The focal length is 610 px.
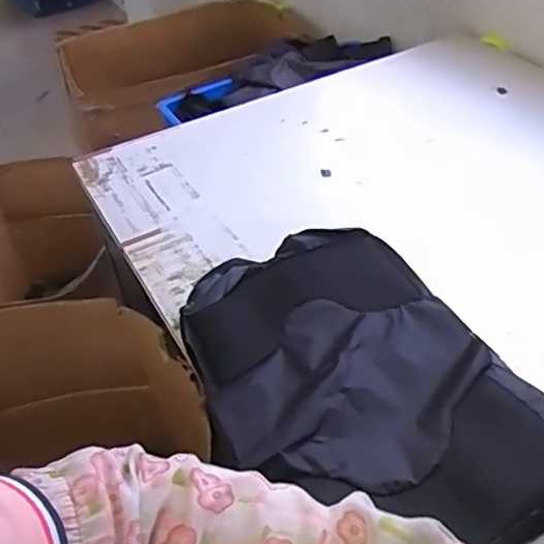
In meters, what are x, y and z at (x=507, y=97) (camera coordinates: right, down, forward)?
(0.418, -0.309, 1.086)

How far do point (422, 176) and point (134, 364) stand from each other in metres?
0.576

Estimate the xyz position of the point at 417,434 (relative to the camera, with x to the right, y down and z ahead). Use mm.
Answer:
(141, 159, 591)

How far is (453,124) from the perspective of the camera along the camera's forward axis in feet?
3.412

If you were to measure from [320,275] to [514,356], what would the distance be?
32.9cm

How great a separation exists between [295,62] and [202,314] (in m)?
0.954

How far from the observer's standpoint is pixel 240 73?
1.452 metres

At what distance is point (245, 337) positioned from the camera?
68.9cm

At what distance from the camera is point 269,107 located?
3.633 feet

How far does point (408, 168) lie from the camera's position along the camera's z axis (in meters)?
0.972

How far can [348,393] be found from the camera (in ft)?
2.008

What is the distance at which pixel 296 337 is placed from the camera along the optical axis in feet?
2.244

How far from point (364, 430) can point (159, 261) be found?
1.262 feet

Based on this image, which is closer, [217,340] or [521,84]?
[217,340]

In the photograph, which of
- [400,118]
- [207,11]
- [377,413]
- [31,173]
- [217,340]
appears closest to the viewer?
[377,413]

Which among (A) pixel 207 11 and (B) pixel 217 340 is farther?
(A) pixel 207 11

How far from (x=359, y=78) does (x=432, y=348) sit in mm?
663

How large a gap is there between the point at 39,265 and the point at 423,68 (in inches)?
44.00

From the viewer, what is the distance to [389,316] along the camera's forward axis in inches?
27.26

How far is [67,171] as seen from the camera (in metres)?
1.515

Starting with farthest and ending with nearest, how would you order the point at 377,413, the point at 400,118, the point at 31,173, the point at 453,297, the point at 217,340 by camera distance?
the point at 31,173 > the point at 400,118 > the point at 453,297 > the point at 217,340 > the point at 377,413

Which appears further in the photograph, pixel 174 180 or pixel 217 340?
pixel 174 180

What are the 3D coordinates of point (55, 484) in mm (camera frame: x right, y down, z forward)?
(-111, 109, 311)
